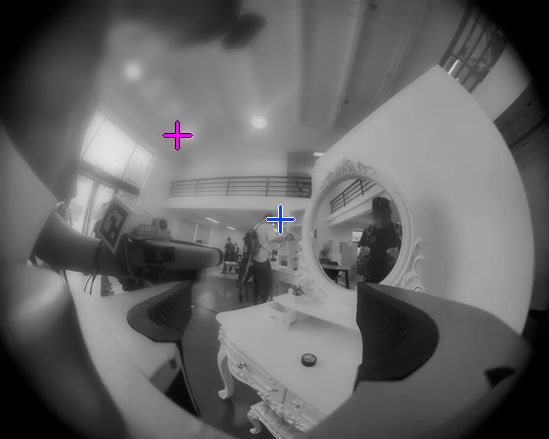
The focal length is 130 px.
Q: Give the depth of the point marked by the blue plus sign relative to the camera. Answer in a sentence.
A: The distance between the lens and the point marked by the blue plus sign is 2.92 metres.
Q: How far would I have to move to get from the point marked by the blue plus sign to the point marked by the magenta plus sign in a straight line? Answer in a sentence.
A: The point marked by the blue plus sign and the point marked by the magenta plus sign are 5.43 metres apart.
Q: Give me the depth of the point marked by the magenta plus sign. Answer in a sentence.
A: The camera's distance to the point marked by the magenta plus sign comes out to 4.01 metres.
